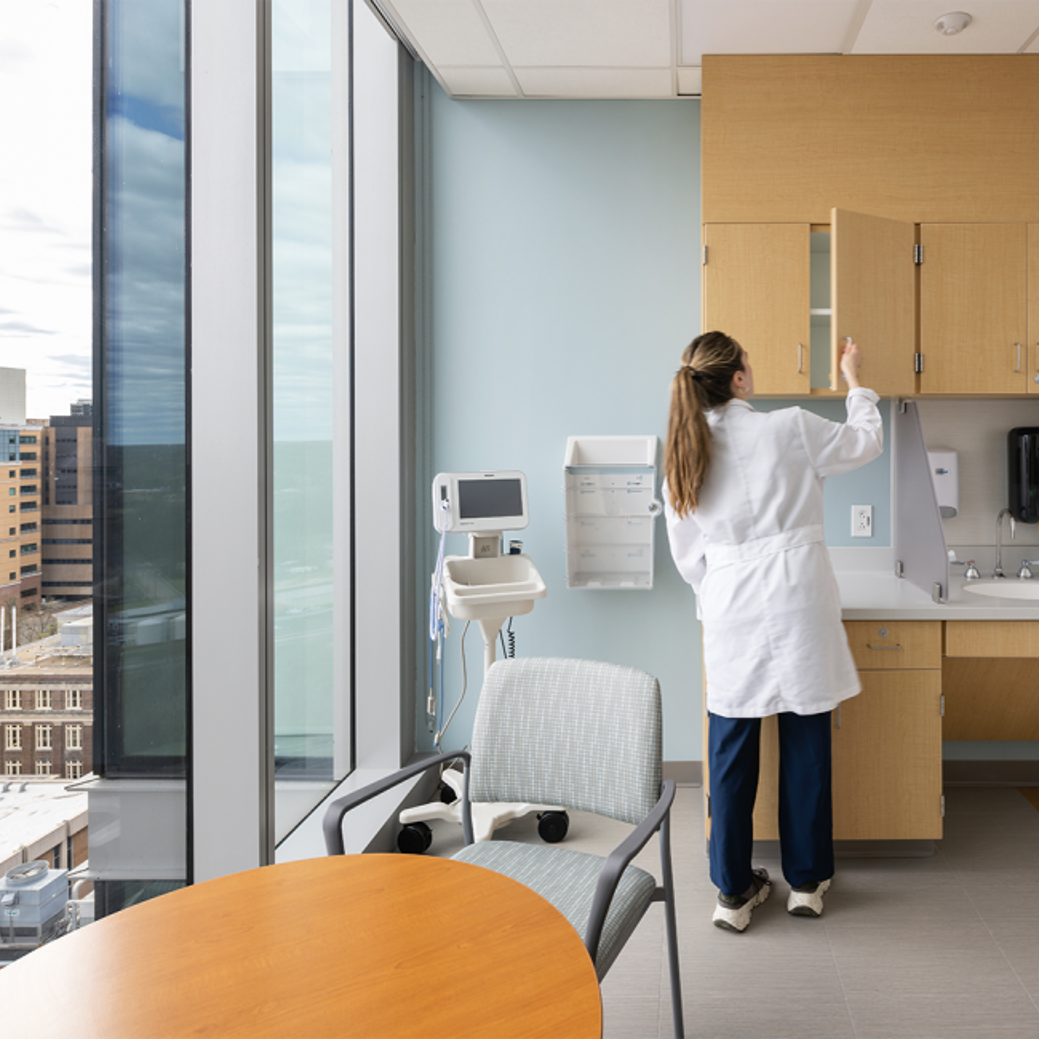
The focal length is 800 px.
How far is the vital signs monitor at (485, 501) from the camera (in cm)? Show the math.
Endpoints: (431, 502), (526, 499)
Actual size ≈ 34.3 cm
Size in pixels = √((526 − 431)² + (502 − 499)²) = 95 px
Depth = focal length × actual size / size in pixels = 800 × 34.3 / 95 = 288.8 cm
